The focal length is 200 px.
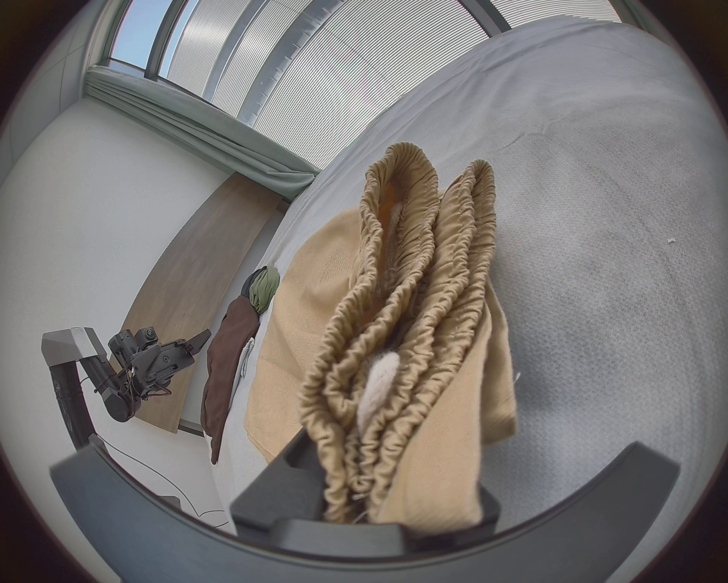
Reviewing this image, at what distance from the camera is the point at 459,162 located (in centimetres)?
13.8

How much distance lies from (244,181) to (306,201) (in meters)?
0.798

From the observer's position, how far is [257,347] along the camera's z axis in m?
0.359

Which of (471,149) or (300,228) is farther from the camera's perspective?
(300,228)

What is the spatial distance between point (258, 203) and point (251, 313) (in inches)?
39.45

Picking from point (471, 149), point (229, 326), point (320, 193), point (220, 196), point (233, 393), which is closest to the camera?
point (471, 149)

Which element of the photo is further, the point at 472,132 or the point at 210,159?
the point at 210,159

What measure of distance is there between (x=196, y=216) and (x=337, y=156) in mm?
853

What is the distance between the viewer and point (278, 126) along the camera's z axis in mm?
877

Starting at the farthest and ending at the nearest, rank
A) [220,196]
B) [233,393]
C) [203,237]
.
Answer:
[220,196] > [203,237] > [233,393]

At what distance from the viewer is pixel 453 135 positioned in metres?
0.168

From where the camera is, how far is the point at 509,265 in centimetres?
7.9

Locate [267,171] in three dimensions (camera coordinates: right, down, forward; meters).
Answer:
(-0.587, -0.743, 1.023)

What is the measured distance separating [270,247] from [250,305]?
0.497 m

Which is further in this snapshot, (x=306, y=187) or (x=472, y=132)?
(x=306, y=187)

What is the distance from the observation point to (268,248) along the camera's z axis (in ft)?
3.002

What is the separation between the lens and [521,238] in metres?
0.078

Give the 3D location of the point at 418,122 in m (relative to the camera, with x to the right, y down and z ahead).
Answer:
(0.098, -0.295, 0.270)

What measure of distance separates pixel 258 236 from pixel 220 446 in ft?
3.500

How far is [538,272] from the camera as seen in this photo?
2.63 inches

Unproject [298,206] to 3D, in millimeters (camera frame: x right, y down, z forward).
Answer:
(-304, -406, 864)

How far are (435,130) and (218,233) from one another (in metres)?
1.139

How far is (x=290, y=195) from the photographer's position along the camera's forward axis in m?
1.184
